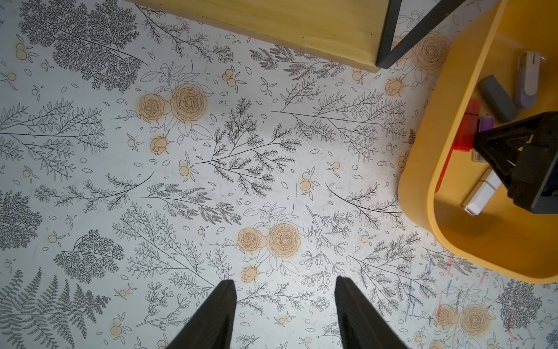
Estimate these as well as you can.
How far forward is the white flash drive at (x=489, y=183), measured from the fingertips along where the gripper points in inches? Return JSON. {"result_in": 5.3}
Left or right of the claw is the white flash drive at (x=489, y=183)? Return JSON. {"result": "right"}
